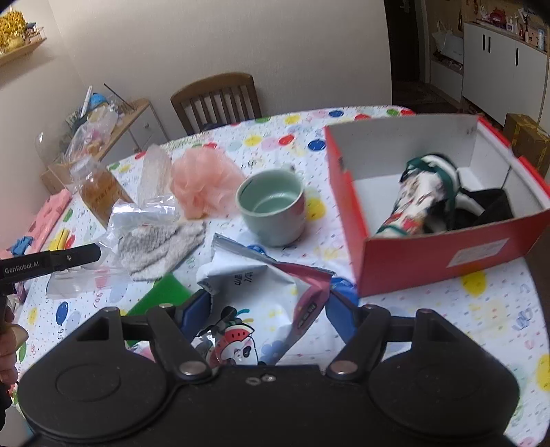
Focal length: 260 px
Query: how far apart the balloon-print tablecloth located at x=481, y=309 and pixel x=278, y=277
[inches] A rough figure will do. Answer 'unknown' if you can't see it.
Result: The distance is about 10 inches.
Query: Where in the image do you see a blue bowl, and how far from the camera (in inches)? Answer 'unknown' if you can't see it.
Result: unknown
